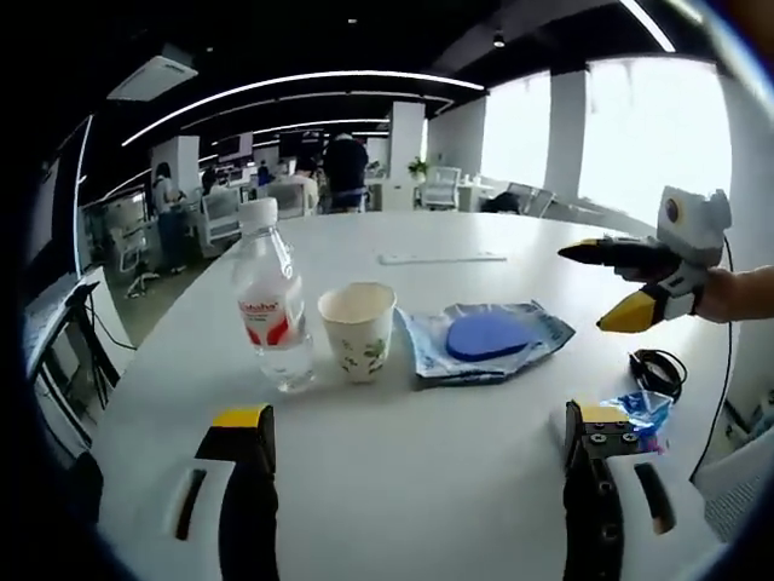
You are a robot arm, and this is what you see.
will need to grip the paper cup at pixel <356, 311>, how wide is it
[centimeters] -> Roughly 5.7 centimeters.
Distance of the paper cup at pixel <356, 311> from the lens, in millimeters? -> It's roughly 255 millimeters from the lens.
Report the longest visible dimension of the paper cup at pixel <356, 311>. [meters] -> Around 0.088 meters, longest side.
